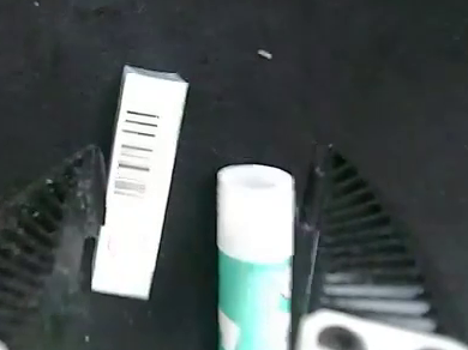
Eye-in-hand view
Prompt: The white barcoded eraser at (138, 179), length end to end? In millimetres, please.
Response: 60mm or so.

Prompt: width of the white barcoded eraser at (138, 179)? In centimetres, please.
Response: About 1.5cm.

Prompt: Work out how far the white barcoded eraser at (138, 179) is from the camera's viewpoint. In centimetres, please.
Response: 13.5cm or so.

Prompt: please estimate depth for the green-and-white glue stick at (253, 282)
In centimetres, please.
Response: I'd say 13.6cm.

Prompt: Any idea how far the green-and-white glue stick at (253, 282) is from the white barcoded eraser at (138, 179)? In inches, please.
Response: They're about 1.5in apart.

